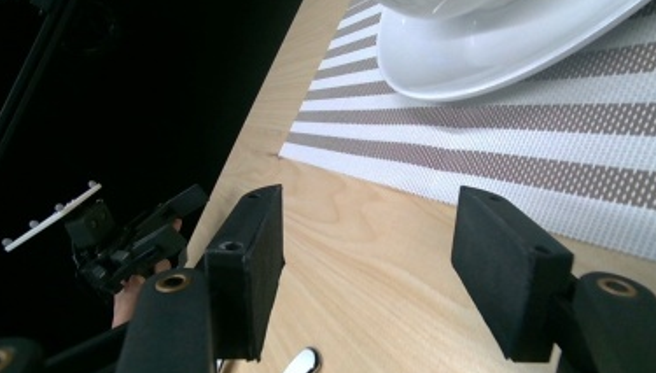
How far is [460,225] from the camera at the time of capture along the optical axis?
10.4cm

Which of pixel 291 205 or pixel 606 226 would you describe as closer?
pixel 606 226

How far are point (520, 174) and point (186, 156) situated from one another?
41.38 inches

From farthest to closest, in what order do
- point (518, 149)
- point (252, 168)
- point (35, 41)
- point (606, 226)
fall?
point (35, 41), point (252, 168), point (518, 149), point (606, 226)

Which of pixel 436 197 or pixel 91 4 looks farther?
pixel 91 4

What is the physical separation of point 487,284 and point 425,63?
0.499ft

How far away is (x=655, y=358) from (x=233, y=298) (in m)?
0.07

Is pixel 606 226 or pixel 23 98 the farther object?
pixel 23 98

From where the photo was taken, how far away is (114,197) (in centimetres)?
101.4

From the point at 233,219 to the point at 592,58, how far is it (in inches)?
5.52

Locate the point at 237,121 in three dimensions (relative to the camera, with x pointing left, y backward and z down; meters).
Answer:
(0.267, -1.120, -0.190)

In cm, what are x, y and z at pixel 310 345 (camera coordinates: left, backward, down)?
(1.0, -21.5, 9.0)

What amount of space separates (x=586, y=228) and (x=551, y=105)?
5.2 centimetres

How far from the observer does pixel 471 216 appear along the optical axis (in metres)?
0.09

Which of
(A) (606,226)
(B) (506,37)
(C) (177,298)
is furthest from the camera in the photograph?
(B) (506,37)

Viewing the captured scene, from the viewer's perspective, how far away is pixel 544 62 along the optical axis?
134mm

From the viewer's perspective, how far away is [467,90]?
0.525 feet

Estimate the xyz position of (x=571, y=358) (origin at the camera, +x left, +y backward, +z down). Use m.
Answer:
(-0.042, -0.064, 0.029)

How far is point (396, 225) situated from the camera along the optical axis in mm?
194

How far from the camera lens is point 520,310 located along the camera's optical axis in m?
0.07

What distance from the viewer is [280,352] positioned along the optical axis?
23.7 cm

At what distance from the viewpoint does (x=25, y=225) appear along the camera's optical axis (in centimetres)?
92.2

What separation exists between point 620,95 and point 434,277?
0.306 ft
